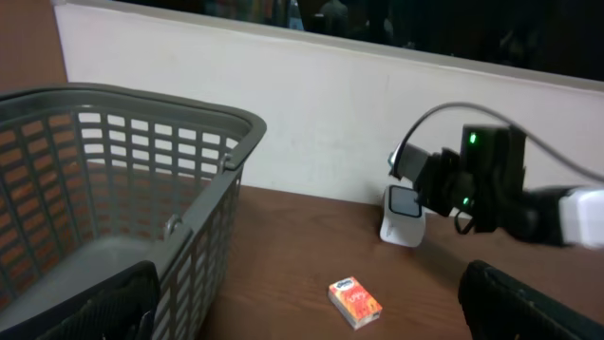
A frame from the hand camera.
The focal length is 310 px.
Operator: Report the depth value at point (11, 139). [inches]
Robot: about 14.1 inches
Operator: Estimate the camera's range to point (469, 25). [inches]
Robot: about 26.0 inches
Operator: If you measured from the camera, how much farther would point (176, 55) be than point (581, 232)? [inches]
Robot: about 13.9 inches
Operator: How far apart are point (176, 55) and point (92, 31) in real space, point to point? [inches]
Robot: about 7.2 inches
Operator: From where the camera is, is point (92, 31) the more distant one compared to point (436, 324)? (yes/no)
Robot: yes
Operator: Check: point (509, 240) nearer than 20 inches to camera? (yes/no)
Robot: no
Operator: Give the 3D distance separating point (581, 232) and point (11, 139). [inches]
Robot: about 25.0 inches
